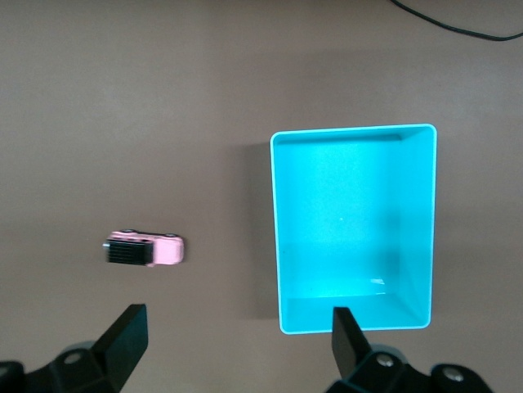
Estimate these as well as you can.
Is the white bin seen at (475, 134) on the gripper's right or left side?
I'd need a view that shows the white bin, and this one doesn't.
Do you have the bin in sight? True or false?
true
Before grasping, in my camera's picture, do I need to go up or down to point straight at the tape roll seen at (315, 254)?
I can't tell, because I don't see any tape roll.
